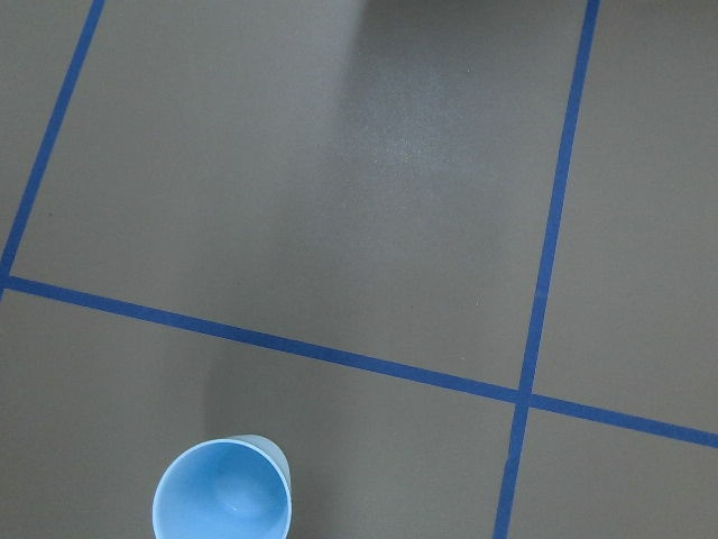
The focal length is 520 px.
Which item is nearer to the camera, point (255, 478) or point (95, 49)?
point (255, 478)

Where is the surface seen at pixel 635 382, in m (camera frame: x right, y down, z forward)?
(0.207, 0.086, 0.387)

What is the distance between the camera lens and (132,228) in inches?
15.61

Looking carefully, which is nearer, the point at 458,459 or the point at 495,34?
the point at 458,459

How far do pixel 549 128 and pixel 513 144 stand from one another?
3.3cm

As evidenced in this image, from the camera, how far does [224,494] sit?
366 millimetres

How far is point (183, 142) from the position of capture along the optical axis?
40.8 centimetres

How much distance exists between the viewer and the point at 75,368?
0.379m

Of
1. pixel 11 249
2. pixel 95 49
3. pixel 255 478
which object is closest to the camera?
pixel 255 478

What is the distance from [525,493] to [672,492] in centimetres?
10.9

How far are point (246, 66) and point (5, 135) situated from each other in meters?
0.197

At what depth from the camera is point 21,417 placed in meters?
0.373

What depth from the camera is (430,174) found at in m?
0.408

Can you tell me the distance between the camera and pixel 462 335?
0.390 metres

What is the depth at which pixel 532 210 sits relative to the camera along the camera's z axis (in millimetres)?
406

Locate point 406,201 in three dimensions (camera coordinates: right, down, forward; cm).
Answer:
(3.7, -5.2, 40.5)

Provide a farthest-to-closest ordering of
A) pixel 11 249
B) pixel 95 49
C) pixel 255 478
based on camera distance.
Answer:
1. pixel 95 49
2. pixel 11 249
3. pixel 255 478

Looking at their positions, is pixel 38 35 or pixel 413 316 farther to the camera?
pixel 38 35

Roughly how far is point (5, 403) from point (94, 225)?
0.144m

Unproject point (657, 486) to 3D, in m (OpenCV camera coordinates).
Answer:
(0.218, 0.160, 0.376)

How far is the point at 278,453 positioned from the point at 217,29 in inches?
13.18

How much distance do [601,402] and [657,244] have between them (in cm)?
13.1

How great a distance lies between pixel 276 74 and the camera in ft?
1.372
